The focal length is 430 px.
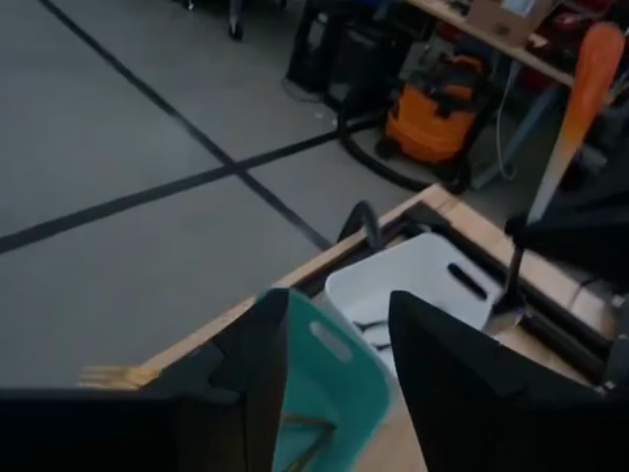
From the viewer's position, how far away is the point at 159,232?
1622 millimetres

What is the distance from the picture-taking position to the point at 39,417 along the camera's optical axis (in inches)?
1.31

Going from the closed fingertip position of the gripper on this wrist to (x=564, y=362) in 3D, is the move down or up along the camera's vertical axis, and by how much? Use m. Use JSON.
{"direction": "down", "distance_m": 0.138}

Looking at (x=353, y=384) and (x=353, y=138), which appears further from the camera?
(x=353, y=138)

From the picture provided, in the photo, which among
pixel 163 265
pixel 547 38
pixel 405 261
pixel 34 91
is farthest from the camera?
pixel 547 38

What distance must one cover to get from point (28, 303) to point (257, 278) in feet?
2.41

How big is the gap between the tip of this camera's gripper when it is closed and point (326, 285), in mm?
283

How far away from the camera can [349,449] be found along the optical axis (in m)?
0.31

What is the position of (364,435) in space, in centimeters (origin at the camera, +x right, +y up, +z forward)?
(3.7, -14.6, 30.9)

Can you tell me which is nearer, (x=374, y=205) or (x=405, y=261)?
(x=405, y=261)

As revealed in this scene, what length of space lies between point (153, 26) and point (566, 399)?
3.47 metres

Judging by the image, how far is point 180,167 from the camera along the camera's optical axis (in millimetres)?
1945

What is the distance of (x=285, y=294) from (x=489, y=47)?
2.82 m

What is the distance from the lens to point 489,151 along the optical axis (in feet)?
9.28

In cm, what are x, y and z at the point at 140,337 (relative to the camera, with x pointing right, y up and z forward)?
(-53.3, -31.2, 128.7)

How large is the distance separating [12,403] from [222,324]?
0.39m

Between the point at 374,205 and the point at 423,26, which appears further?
the point at 423,26

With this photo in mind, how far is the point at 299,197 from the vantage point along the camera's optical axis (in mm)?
2036

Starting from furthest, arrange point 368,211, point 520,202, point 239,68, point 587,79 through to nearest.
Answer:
1. point 239,68
2. point 520,202
3. point 368,211
4. point 587,79

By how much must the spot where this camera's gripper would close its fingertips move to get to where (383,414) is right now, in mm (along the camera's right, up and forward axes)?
(43, -115, 208)

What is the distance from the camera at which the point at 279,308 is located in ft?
0.30

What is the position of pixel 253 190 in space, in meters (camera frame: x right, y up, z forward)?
(-0.285, 0.210, 1.979)

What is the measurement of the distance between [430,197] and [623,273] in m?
0.53

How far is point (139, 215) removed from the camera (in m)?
1.66

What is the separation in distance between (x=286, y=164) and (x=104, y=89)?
105.7 centimetres

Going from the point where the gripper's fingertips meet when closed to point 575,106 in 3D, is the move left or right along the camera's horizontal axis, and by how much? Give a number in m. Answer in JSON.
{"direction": "right", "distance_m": 0.089}

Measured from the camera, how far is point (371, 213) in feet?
1.87
